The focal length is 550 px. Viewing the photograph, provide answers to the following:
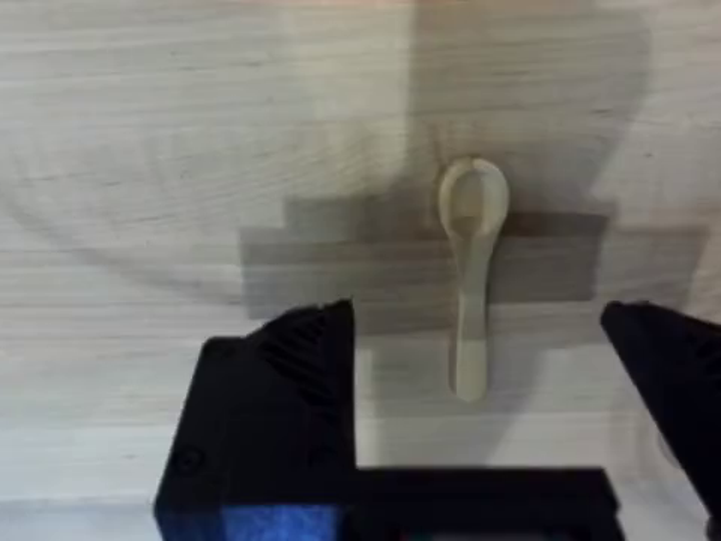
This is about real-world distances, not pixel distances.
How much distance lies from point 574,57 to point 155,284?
0.174 meters

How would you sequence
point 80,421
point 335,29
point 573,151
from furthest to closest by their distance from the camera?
point 80,421
point 573,151
point 335,29

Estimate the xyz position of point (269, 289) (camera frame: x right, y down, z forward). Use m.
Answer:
(-0.037, 0.008, 0.220)

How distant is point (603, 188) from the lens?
20.5 cm

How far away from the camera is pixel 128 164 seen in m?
0.194

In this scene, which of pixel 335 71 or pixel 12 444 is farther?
pixel 12 444

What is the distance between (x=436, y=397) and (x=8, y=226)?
188mm

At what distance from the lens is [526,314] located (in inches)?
9.09

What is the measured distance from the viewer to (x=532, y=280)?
0.223 metres

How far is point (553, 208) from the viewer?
8.19 inches

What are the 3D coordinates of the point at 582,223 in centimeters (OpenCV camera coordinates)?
(8.5, -1.8, 21.2)

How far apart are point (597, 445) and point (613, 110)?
164mm

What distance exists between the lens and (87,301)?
0.219 m

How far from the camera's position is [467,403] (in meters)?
0.253

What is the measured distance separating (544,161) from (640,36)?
1.91 inches

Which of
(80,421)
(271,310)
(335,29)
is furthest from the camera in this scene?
(80,421)

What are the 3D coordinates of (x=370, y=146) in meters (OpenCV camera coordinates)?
(0.003, -0.044, 0.194)

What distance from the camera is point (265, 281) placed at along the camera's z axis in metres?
0.218

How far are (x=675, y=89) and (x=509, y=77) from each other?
2.28 inches

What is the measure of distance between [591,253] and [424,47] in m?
0.104

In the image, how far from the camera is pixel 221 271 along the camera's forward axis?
21.5 cm

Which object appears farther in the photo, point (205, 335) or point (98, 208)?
point (205, 335)

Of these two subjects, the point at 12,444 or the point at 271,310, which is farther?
the point at 12,444
